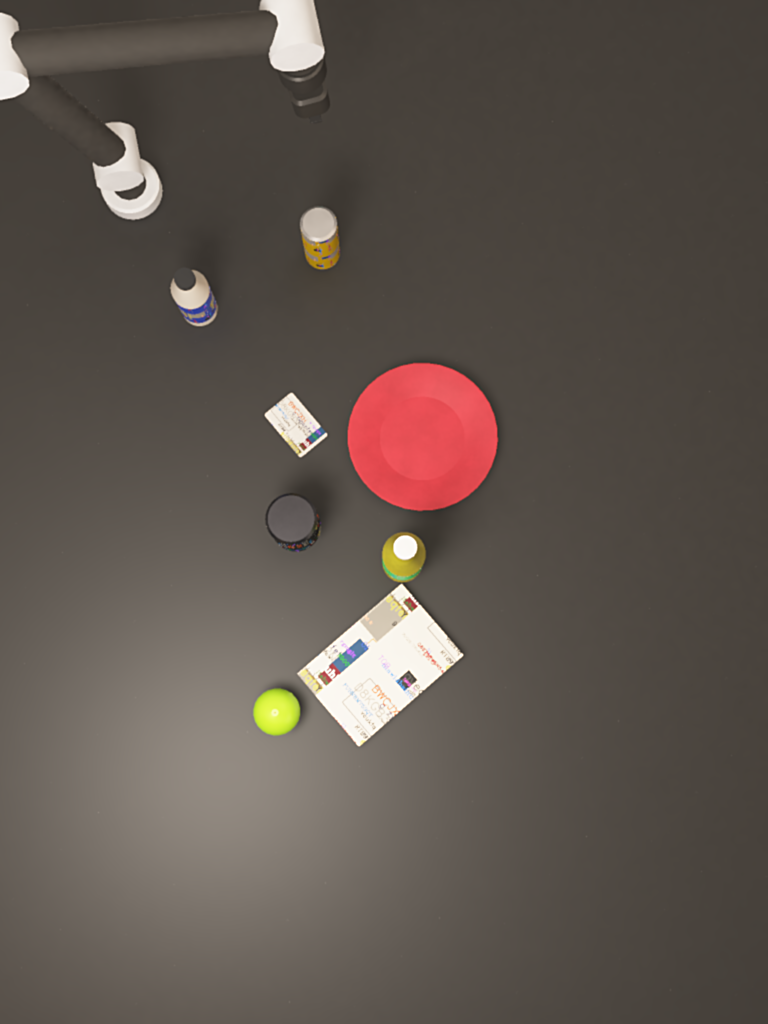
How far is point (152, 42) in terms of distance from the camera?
1505 millimetres

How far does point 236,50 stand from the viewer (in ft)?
5.06

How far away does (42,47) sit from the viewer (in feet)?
4.83

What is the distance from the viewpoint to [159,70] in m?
1.97

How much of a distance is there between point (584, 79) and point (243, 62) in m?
0.54

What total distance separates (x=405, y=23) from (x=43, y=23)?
0.57 metres

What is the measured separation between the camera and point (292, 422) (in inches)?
74.94

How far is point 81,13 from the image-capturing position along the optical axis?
1986 millimetres

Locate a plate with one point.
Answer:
(422, 436)

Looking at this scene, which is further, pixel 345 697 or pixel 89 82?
pixel 89 82

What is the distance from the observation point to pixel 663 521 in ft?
6.19

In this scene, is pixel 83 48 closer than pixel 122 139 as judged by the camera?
Yes

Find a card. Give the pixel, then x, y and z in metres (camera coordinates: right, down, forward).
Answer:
(295,425), at (-0.134, -0.131, 1.903)

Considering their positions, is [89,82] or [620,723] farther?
[89,82]

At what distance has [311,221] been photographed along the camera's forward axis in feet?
5.92

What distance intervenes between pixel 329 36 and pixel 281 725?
107.4 cm

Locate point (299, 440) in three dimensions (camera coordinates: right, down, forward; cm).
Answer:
(-12.8, -10.8, 190.0)

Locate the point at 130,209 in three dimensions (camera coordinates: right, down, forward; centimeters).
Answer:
(-38.5, -46.0, 190.9)

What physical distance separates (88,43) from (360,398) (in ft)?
2.10
